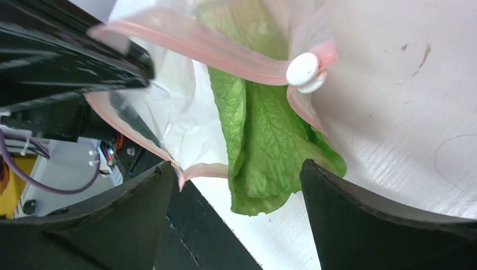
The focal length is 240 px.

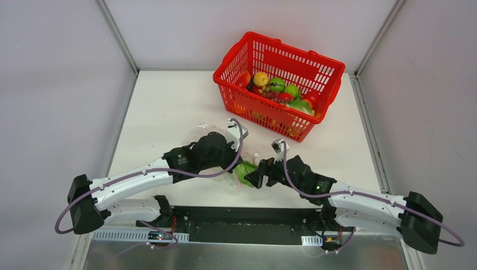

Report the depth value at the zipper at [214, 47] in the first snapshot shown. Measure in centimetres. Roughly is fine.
11 cm
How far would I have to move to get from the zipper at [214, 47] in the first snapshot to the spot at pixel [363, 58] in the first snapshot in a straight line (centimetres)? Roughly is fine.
16 cm
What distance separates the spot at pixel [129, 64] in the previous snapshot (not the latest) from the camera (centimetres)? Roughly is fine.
11 cm
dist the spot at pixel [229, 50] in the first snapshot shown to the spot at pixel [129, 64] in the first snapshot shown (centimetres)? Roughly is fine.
5 cm
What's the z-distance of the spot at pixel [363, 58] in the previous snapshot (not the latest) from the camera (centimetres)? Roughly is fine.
21 cm
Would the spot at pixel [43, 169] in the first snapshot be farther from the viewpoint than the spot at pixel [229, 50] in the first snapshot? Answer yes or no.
yes
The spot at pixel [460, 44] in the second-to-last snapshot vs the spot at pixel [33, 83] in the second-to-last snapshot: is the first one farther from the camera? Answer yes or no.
yes
